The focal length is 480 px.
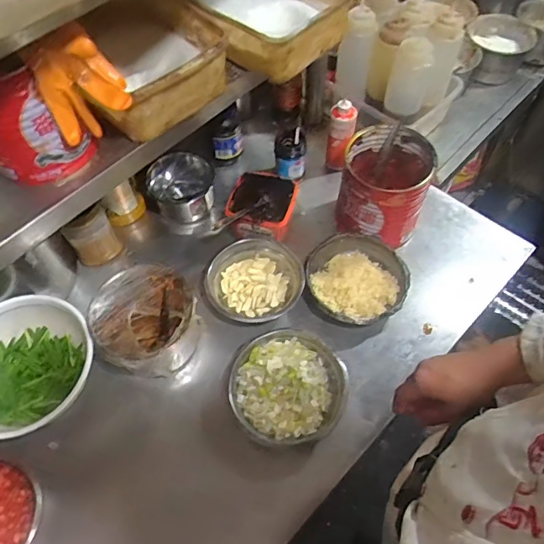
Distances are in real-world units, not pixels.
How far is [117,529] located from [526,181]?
1399 mm

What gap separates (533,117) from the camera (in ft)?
3.991

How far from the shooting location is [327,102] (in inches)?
42.70

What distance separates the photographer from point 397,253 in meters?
0.897

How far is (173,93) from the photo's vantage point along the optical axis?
2.162 feet

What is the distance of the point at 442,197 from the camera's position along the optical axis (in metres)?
0.916

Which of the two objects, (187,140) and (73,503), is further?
(187,140)

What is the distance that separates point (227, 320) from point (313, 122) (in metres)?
0.542

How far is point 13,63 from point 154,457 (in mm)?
571

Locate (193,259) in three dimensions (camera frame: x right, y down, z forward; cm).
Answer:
(-15.3, -2.4, 93.6)

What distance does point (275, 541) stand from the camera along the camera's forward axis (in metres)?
0.721

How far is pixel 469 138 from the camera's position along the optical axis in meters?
1.056

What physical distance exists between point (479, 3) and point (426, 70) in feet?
1.474

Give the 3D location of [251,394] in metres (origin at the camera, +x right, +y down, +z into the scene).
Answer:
(-0.031, 0.187, 0.732)

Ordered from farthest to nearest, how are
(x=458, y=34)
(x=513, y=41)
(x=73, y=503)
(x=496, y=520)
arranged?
(x=513, y=41) → (x=458, y=34) → (x=73, y=503) → (x=496, y=520)

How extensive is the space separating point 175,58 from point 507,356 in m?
0.738

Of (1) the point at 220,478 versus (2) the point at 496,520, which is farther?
(1) the point at 220,478

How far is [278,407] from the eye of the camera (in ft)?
2.375

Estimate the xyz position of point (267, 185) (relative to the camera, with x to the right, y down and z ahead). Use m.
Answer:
(-0.009, -0.159, 0.886)

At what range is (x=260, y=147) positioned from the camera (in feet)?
3.676

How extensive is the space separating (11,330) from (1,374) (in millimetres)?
73

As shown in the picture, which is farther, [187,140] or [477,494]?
[187,140]

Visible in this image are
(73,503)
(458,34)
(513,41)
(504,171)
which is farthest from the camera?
(504,171)
